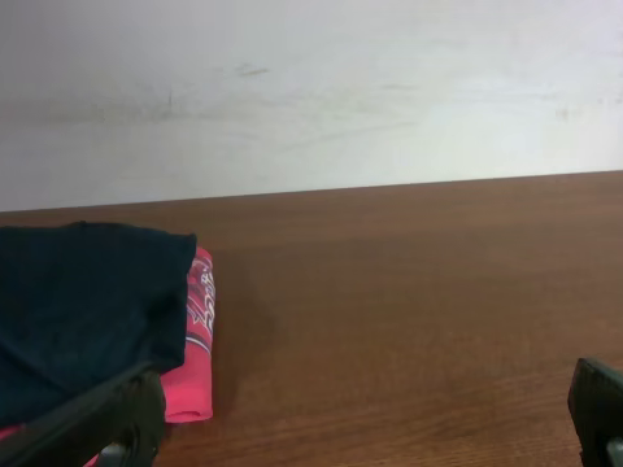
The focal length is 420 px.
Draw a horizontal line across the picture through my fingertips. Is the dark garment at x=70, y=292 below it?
no
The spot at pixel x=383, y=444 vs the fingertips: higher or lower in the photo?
lower
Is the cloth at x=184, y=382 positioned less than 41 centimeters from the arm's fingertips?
yes
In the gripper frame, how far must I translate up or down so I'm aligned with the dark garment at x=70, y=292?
down by 8.3 centimeters
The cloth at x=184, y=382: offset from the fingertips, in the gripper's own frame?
left by 11.8 centimeters, down by 13.1 centimeters and forward by 12.8 centimeters
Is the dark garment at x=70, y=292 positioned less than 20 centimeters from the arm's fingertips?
no
